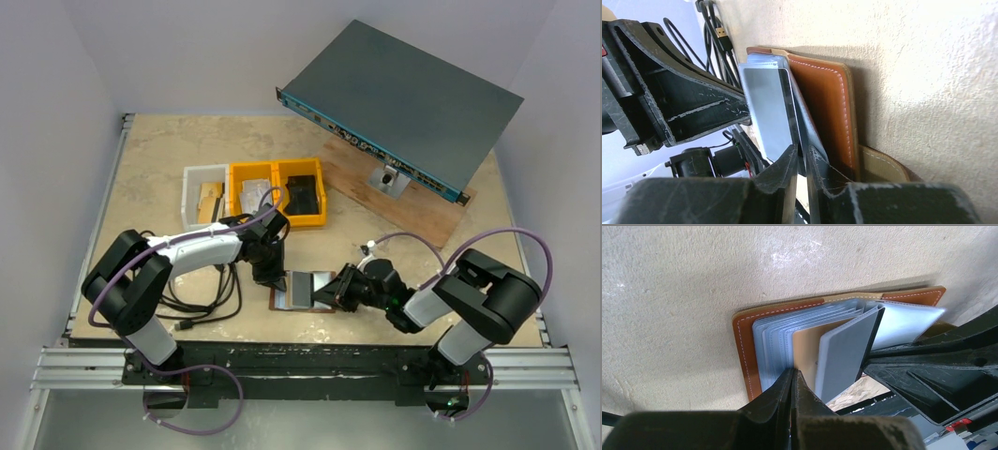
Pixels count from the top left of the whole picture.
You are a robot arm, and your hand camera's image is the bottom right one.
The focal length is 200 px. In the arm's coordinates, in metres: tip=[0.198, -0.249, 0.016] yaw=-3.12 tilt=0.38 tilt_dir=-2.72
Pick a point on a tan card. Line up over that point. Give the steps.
Tan card: at (805, 350)
Going straight down, the gripper lands at: (786, 360)
Error right in the image ≈ 0.009 m
Error up in the image ≈ 0.020 m
Image right, in the arm's axes = (cos(yaw), sin(yaw)) = (cos(-3.12), sin(-3.12)) = (-1.000, -0.022)
Image up, in the arm's axes = (-sin(yaw), cos(yaw)) = (0.022, -1.000)
Move = error right × image right + error up × image up = 0.009 × (-1.000, -0.022) + 0.020 × (0.022, -1.000) = (-0.009, -0.020) m
Goal = tip + move = (0.198, -0.249) + (-0.009, -0.020) = (0.189, -0.269) m
Length of the move = √((-0.009)² + (-0.020)²) = 0.022 m
Lined up before moving (within 0.02 m)? 0.022 ≥ 0.02, so no
